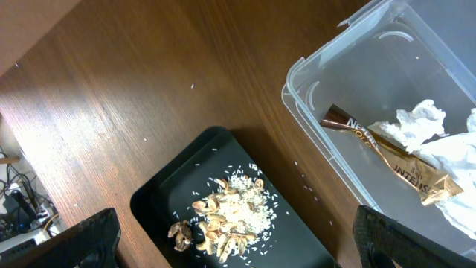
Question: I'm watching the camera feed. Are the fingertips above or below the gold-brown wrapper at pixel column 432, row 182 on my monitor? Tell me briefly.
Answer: The fingertips appear below the gold-brown wrapper at pixel column 432, row 182 in the picture.

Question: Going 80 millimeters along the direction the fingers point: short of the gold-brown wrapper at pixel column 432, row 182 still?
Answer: yep

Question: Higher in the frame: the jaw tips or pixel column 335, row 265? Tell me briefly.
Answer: The jaw tips are higher in the frame.

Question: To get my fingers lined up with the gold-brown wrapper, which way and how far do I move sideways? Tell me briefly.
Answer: About 222 millimeters to the right.

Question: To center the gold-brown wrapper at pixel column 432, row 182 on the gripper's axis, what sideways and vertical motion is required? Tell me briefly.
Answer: You'd move 222 millimeters to the right and 97 millimeters down.

